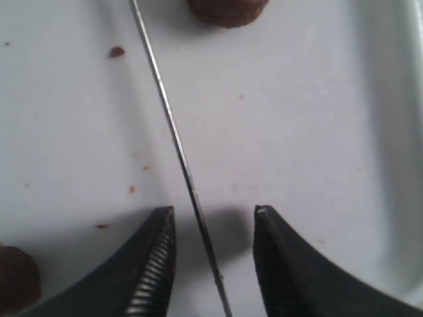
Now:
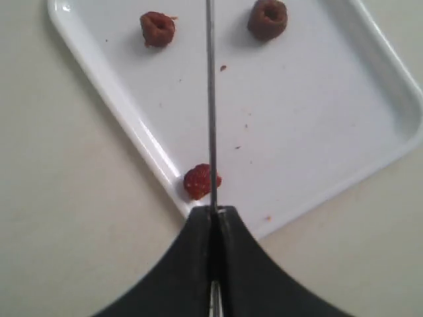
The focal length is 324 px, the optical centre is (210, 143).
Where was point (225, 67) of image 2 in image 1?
[122, 51]
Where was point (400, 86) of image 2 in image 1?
[422, 202]
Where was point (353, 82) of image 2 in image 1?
[350, 168]
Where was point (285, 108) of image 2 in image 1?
[218, 178]
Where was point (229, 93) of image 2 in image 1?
[115, 112]
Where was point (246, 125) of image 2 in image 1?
[131, 188]
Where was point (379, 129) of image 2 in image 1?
[360, 260]
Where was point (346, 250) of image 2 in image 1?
out of view
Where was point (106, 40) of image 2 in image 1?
out of view
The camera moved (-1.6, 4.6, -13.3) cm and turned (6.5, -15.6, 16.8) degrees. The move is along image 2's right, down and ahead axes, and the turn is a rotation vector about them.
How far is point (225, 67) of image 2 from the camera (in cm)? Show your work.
In image 1: (122, 51)
Lens distortion: small
Without the rotation = (122, 51) rotated by (-6.5, 15.6, -16.8) degrees = (196, 107)
Parallax in y = 107 - 67 = 40 px
Pixels from centre = 107 - 143 = -36 px
Depth = (focal length × move down - pixels from centre × move ahead) / parallax = (324 × 4.6 - (-36) × (-13.3)) / 40 = (1490.4 - 478.8) / 40 = 1011.6 / 40 = 25.3 cm
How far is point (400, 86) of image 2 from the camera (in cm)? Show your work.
In image 1: (422, 202)
Lens distortion: small
Without the rotation = (422, 202) rotated by (-6.5, 15.6, -16.8) degrees = (604, 163)
Parallax in x = 604 - 400 = 204 px
Pixels from centre = 604 - 210 = 394 px
Depth = (focal length × move right - pixels from centre × move ahead) / parallax = (324 × (-1.6) - 394 × (-13.3)) / 204 = (-518.4 - (-5240.2)) / 204 = 4721.8 / 204 = 23.1 cm
